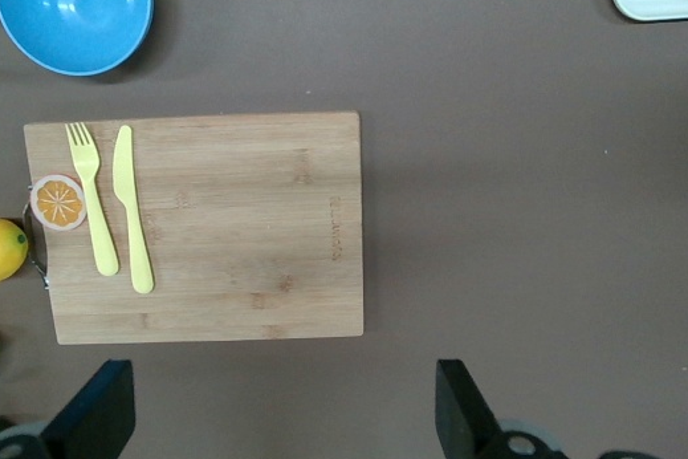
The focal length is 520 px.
Name the wider object in real life: the wooden cutting board at (251,198) or the orange slice.
the wooden cutting board

Moving the wooden cutting board at (251,198) horizontally to reach the orange slice: right or left?
left

